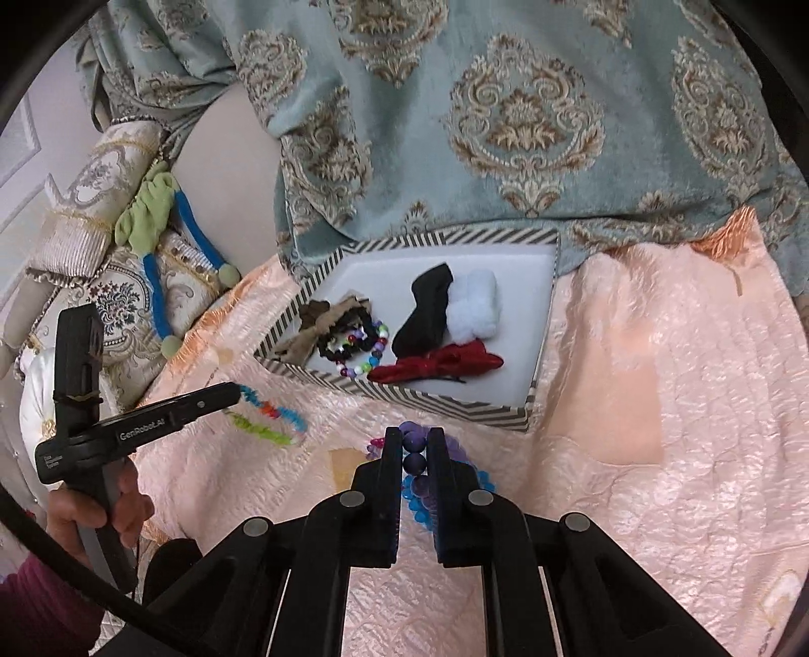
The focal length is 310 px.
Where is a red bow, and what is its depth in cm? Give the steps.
Pixel: (453, 361)
Edges: (367, 377), (493, 354)
Size in pixels = √((493 - 367)² + (377 - 354)²) = 128 px
Real size ≈ 10.5 cm
Distance from the camera = focal length × real size / size in pixels = 310 × 10.5 / 128 = 25.4 cm
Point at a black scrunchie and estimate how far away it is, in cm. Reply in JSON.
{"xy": [419, 336], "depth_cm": 27.7}
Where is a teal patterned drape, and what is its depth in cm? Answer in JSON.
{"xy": [372, 149], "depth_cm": 37.9}
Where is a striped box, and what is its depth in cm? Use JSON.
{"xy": [512, 418], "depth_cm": 20.4}
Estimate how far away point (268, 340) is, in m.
0.382
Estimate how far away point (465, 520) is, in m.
0.073
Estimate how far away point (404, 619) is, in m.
0.145
